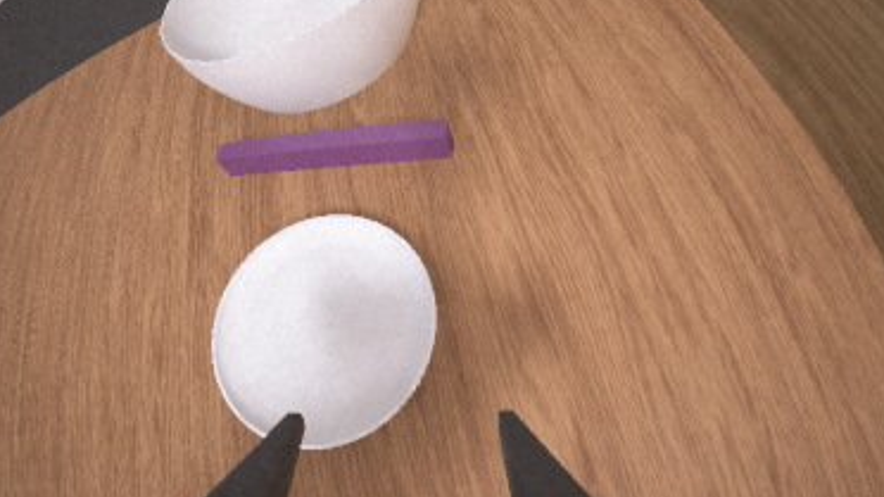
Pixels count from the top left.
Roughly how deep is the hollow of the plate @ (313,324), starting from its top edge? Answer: About 1.0 centimeters.
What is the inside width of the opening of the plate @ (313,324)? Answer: About 13.0 centimeters.
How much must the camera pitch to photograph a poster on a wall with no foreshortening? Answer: About 61°.
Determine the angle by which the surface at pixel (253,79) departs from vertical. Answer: About 11°.
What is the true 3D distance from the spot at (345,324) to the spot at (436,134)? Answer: About 12.1 centimeters.
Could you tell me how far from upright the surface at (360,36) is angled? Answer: About 12°.
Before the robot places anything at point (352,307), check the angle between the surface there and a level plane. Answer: About 0°.
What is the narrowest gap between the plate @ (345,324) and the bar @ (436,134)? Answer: About 4.4 centimeters.
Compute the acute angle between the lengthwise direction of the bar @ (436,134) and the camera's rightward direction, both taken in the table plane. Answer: About 4°.
